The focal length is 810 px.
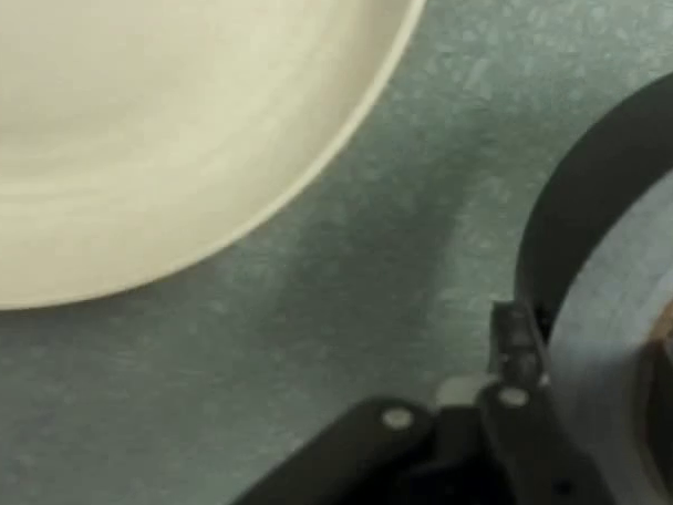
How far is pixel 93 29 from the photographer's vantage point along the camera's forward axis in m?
0.230

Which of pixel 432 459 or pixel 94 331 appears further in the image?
pixel 94 331

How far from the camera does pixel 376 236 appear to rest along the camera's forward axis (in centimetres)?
25.9

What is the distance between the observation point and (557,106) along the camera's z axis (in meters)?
0.238

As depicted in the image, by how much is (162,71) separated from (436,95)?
0.078 metres

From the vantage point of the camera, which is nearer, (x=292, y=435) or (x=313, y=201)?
(x=313, y=201)

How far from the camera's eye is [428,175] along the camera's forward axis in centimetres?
24.9

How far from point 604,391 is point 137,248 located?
5.45 inches

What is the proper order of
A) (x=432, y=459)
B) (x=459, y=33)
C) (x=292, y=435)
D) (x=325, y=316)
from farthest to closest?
(x=292, y=435), (x=325, y=316), (x=459, y=33), (x=432, y=459)

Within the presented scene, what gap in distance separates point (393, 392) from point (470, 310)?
4.2cm

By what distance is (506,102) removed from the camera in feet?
0.782

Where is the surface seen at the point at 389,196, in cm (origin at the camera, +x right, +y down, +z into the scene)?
(1.7, -1.7, 25.3)

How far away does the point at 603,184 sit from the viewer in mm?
153

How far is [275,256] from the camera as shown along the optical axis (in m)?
0.263

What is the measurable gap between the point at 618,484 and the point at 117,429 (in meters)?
0.191

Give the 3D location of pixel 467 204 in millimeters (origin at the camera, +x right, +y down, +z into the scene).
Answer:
(41, -15, 253)

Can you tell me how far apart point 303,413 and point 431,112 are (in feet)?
0.381

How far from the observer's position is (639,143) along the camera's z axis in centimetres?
15.3

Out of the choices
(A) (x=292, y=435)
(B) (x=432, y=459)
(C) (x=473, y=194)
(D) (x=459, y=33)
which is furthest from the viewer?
(A) (x=292, y=435)

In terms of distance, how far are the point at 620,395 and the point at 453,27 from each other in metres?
0.124

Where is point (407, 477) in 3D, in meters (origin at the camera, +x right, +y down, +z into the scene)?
(0.010, 0.032, 0.114)

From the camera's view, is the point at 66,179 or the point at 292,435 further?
the point at 292,435

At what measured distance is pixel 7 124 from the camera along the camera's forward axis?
0.242 meters
